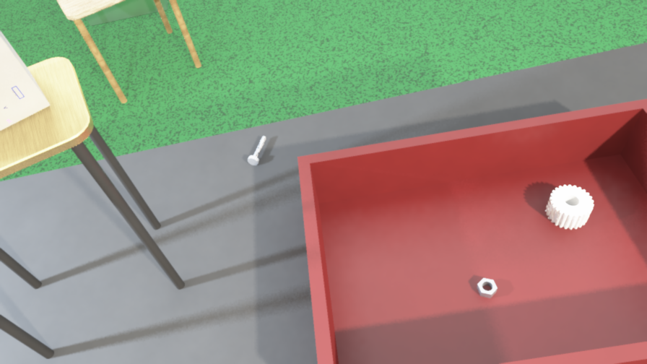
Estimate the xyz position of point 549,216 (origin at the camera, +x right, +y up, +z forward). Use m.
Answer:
(0.242, -0.037, 0.534)

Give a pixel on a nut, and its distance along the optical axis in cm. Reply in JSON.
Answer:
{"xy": [489, 284], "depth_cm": 49.3}

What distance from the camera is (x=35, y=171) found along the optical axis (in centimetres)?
206.4

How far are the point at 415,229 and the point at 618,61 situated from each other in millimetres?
394

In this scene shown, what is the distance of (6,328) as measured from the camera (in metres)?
0.454

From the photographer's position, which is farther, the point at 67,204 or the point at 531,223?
the point at 67,204

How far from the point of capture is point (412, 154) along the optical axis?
54.1 cm

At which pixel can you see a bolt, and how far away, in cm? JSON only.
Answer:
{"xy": [254, 158], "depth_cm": 63.5}

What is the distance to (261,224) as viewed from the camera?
23.01 inches

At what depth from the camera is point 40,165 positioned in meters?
2.085

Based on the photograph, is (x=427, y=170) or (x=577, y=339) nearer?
(x=577, y=339)

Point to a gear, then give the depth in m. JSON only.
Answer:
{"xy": [569, 206], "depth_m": 0.515}

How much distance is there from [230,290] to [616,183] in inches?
17.35

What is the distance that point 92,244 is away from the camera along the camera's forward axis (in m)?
0.598

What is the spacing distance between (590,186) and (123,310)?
530 millimetres

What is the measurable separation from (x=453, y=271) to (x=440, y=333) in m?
0.068

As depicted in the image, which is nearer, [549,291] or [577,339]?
[577,339]

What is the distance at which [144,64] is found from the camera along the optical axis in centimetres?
245.0

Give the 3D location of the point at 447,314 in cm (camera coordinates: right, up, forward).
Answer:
(12.0, -12.9, 48.4)

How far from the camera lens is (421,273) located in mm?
515
